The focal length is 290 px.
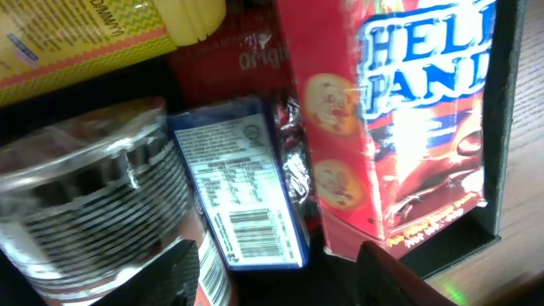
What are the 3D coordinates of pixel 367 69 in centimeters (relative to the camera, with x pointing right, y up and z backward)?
(2.4, 2.1, -7.2)

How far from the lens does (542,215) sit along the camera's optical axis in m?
0.293

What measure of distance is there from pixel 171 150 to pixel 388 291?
0.242 ft

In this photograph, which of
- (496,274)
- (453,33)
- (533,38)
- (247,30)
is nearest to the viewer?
(453,33)

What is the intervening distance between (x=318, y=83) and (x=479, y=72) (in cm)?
4.7

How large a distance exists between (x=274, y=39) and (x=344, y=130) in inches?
1.97

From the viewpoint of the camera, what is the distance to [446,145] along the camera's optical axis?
0.295ft

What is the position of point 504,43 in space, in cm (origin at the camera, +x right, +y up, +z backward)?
(7.6, 3.6, -9.3)

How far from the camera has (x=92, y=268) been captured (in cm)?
8.6

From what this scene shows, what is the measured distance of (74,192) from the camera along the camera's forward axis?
0.078 metres

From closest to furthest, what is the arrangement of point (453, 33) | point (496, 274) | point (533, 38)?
point (453, 33) < point (533, 38) < point (496, 274)

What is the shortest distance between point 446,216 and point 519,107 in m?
0.182

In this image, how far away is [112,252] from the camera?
8.6cm

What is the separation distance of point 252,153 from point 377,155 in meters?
0.040

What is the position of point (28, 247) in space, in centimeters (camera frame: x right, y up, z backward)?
(-6.8, -2.7, -8.1)

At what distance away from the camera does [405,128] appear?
8.2 centimetres

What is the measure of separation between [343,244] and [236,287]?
0.185ft

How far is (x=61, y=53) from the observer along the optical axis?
7.5 centimetres

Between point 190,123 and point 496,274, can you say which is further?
point 496,274

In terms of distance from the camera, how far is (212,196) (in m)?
0.105

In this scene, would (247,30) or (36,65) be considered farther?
(247,30)

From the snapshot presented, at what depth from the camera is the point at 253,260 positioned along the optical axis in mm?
119
